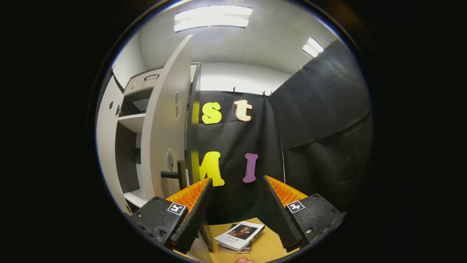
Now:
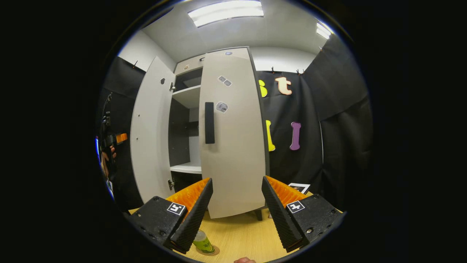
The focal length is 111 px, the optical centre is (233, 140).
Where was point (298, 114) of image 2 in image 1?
[256, 143]
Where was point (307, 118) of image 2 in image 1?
[266, 149]
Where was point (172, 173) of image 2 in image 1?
[126, 200]
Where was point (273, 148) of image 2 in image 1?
[221, 183]
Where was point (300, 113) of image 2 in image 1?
[259, 143]
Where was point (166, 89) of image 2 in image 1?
[112, 113]
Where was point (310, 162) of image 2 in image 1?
hidden
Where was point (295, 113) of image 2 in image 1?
[253, 142]
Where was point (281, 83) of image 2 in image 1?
[240, 107]
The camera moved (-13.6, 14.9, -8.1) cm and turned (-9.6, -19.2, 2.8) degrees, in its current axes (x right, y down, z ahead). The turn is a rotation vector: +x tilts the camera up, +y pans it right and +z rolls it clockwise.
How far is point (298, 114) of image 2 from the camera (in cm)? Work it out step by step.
Match in image 1: (256, 143)
Lens distortion: too large to triangulate
Depth by eye ≈ 89.0 cm
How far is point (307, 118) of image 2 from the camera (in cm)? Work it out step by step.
Match in image 1: (266, 149)
Lens distortion: too large to triangulate
Depth by eye ≈ 87.5 cm
